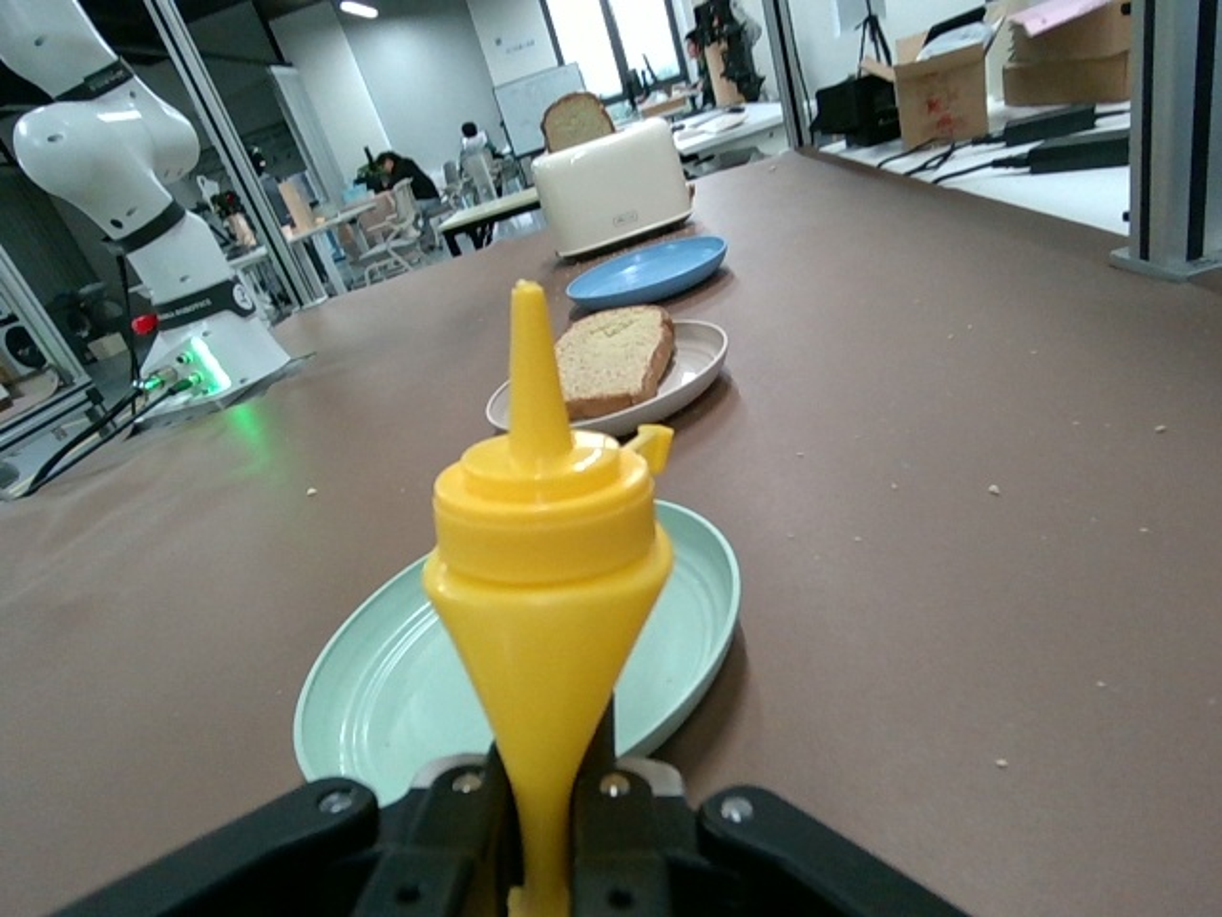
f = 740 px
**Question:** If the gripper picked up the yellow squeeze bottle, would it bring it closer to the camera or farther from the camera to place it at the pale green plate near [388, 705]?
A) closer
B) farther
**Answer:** B

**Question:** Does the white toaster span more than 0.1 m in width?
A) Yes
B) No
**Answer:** A

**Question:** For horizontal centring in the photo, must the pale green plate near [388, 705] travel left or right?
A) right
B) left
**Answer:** A

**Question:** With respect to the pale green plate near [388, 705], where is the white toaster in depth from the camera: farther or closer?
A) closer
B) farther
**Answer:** B

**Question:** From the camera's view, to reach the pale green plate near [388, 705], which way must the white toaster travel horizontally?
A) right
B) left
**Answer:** B

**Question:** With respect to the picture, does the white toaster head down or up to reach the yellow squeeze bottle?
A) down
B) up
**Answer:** A

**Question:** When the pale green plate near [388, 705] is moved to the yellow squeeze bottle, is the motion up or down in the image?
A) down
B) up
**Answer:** B

